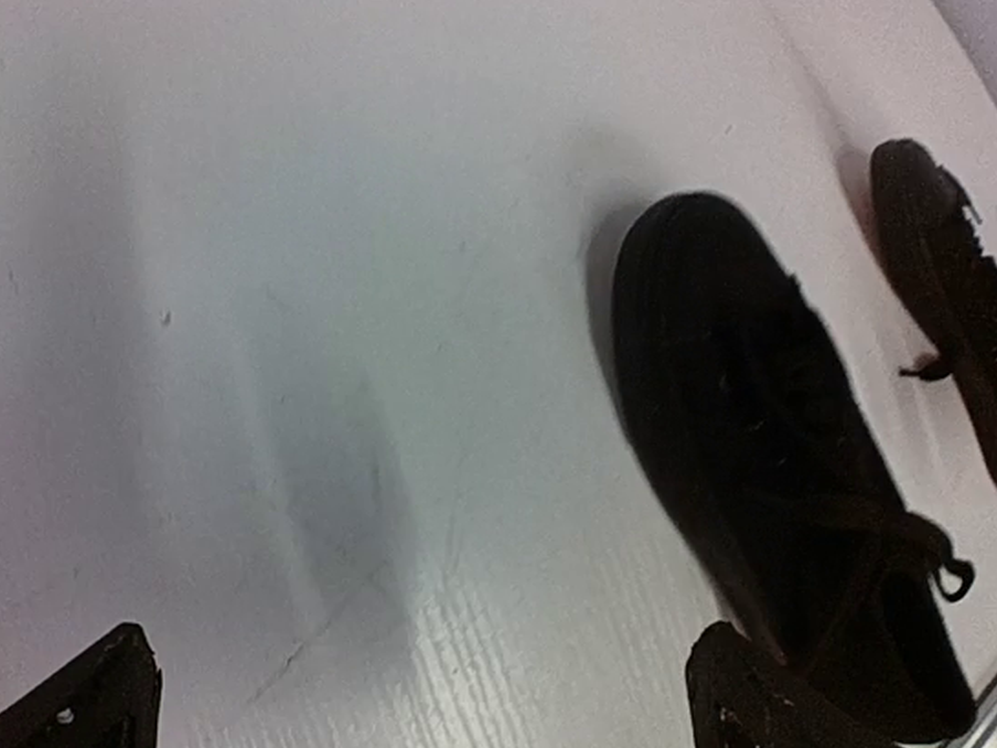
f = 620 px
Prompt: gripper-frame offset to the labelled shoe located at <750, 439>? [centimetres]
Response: right by 11.1cm, down by 2.5cm, forward by 10.0cm

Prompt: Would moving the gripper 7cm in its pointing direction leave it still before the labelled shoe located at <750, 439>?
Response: yes

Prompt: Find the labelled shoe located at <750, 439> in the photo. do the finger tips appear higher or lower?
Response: lower

